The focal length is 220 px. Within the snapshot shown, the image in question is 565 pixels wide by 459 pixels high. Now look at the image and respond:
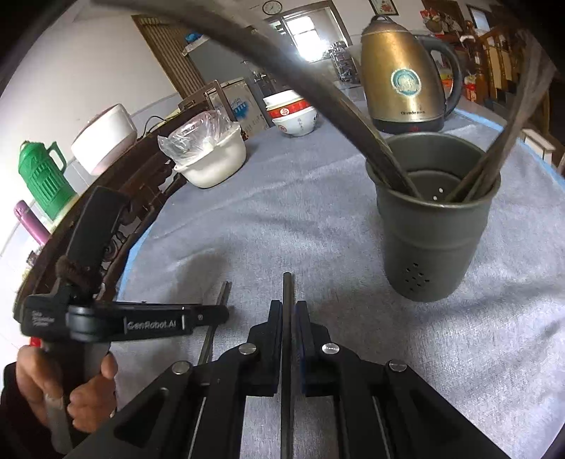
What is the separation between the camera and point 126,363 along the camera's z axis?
21.3cm

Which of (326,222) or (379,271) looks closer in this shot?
(379,271)

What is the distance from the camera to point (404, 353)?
12.3 centimetres

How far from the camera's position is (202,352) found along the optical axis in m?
0.186

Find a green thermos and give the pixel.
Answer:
(42,176)

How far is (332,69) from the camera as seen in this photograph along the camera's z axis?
321.5 cm

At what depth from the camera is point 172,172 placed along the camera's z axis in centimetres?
60.4

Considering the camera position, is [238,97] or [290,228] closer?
[290,228]

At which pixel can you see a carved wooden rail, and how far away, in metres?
[141, 190], 0.491 metres

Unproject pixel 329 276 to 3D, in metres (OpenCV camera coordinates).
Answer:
(0.040, 0.024, 0.193)

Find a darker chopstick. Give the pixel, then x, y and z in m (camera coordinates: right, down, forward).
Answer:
(288,293), at (0.003, 0.040, 0.193)

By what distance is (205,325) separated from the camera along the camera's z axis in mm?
173

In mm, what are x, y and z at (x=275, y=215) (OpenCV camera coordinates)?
(-14, -45, 287)

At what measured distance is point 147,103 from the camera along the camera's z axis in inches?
54.61

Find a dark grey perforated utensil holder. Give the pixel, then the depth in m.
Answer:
(434, 230), 0.085 m

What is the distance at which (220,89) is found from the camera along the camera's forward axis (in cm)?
118.3

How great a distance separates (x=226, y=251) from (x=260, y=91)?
276.4 cm

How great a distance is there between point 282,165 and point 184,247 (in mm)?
226

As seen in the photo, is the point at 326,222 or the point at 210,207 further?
the point at 210,207

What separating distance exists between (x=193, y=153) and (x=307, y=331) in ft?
1.388

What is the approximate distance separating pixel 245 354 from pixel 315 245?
161 millimetres
